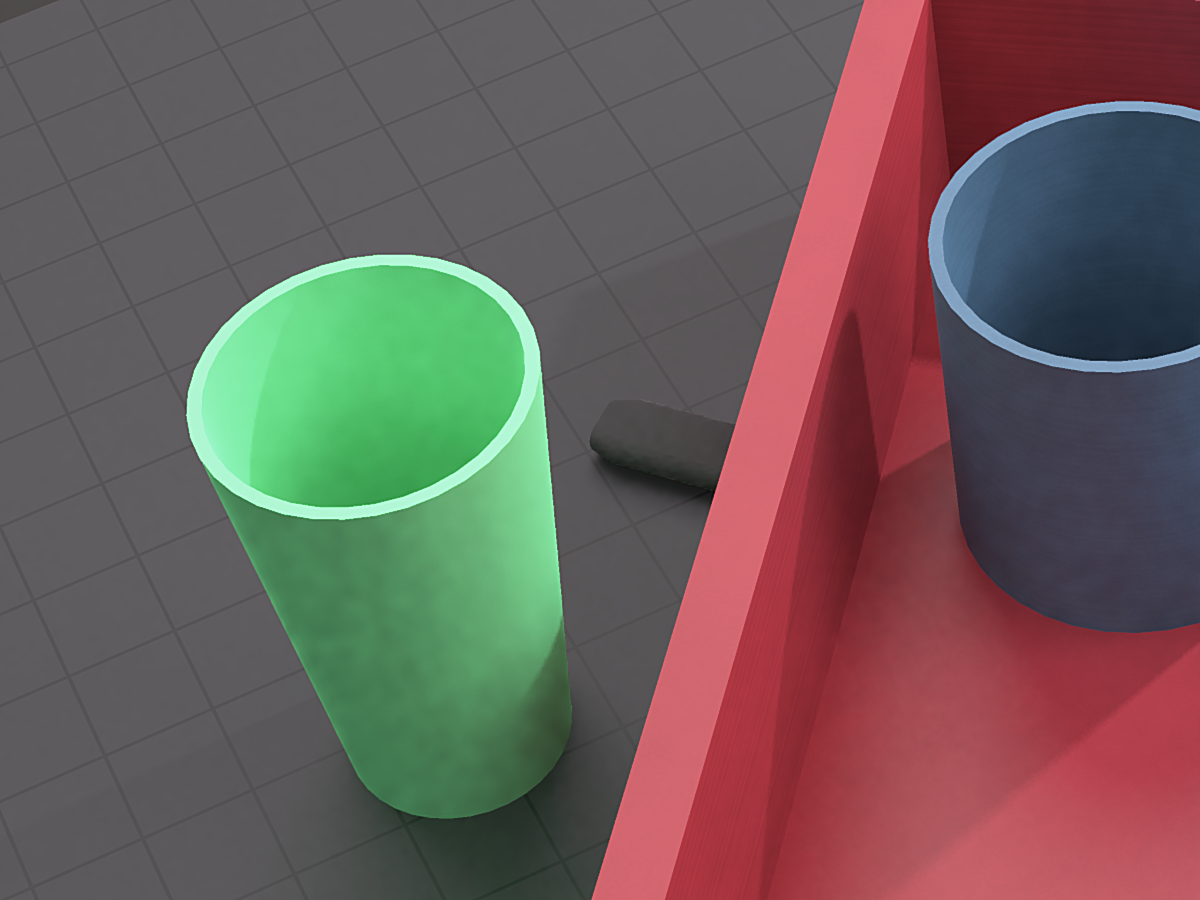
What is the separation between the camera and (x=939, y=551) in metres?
0.854

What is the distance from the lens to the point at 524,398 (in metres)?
0.752

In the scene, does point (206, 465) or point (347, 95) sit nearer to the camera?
point (206, 465)

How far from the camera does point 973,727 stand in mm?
820

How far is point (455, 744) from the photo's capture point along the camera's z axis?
804mm

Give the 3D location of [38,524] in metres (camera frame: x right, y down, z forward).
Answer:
(-0.134, 0.018, 0.904)

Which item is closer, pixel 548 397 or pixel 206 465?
pixel 206 465

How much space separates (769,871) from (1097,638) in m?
0.094

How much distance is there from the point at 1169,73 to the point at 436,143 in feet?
0.653

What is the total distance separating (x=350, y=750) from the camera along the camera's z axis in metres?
0.823

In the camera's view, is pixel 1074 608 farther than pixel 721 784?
Yes

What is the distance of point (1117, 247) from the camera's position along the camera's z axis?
2.789ft

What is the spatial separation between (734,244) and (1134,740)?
0.606ft

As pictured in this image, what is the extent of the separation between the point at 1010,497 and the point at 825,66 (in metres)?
0.193

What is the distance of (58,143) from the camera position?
994mm

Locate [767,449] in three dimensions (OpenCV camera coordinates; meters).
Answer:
(0.035, 0.000, 0.785)

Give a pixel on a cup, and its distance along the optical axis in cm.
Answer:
[423, 572], 75.4 cm

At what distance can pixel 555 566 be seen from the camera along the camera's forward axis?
31.41 inches
